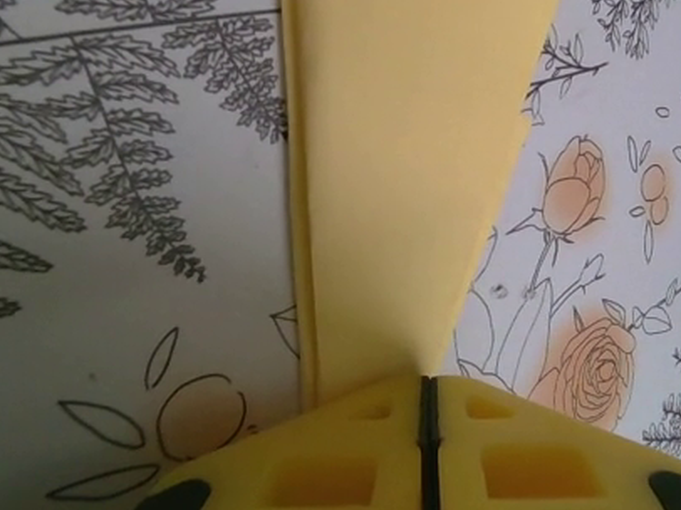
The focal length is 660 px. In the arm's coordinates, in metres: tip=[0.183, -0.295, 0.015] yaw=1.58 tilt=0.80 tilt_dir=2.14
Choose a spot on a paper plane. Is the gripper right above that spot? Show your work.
Paper plane: pixel (411, 64)
Going straight down, the gripper lands at: (412, 396)
Gap right in the picture ≈ -0.002 m
Gap up in the picture ≈ 0.049 m
Picture right, in the arm's axes = (cos(yaw), sin(yaw)) = (cos(1.58), sin(1.58)) = (-0.009, 1.000)
Picture up, in the arm's axes = (-sin(yaw), cos(yaw)) = (-1.000, -0.009)
Move = gap right * picture right + gap up * picture up = -0.002 * (-0.009, 1.000) + 0.049 * (-1.000, -0.009) = (-0.049, -0.002) m
New position = tip + move = (0.183, -0.295) + (-0.049, -0.002) = (0.134, -0.297) m
Distance to move = sqrt((-0.049)^2 + (-0.002)^2) = 0.049 m
Lined up (within 0.02 m)? 0.049 >= 0.02, so no
